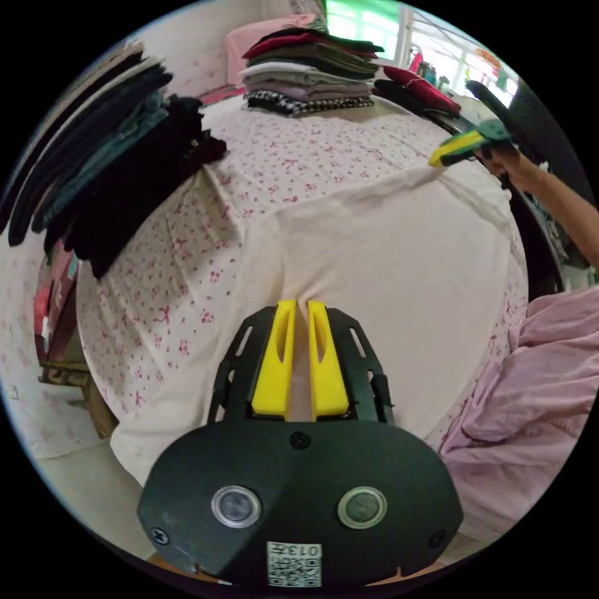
<question>If I'm looking through this camera, how far away is the surface at (203, 175)? Reply in plain English.</question>
<answer>It's roughly 264 mm from the lens.</answer>
<question>If I'm looking through this camera, how far away is the surface at (449, 307)? Reply in plain English.</question>
<answer>It's roughly 185 mm from the lens.</answer>
<question>If I'm looking through this camera, how far away is the surface at (186, 165)? Reply in plain English.</question>
<answer>It's roughly 243 mm from the lens.</answer>
<question>If I'm looking through this camera, how far away is the surface at (158, 385)? Reply in plain English.</question>
<answer>It's roughly 183 mm from the lens.</answer>
<question>If I'm looking through this camera, how far away is the surface at (351, 209)? Reply in plain English.</question>
<answer>It's roughly 227 mm from the lens.</answer>
<question>If I'm looking through this camera, how far away is the surface at (397, 159)? Reply in plain English.</question>
<answer>It's roughly 261 mm from the lens.</answer>
<question>Can you estimate how far the surface at (395, 246) is from the surface at (397, 159)? Reply in plain English.</question>
<answer>approx 246 mm</answer>
<question>how far apart the surface at (351, 209) and the surface at (449, 307)
Reply in plain English.</question>
<answer>Estimated: 192 mm.</answer>
